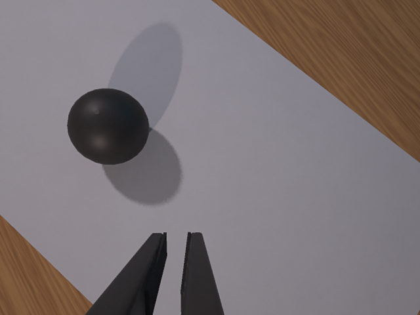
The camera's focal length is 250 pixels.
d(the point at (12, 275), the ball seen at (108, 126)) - 161mm
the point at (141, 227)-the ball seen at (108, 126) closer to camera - The ball seen at (108, 126)
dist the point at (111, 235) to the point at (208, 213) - 93mm
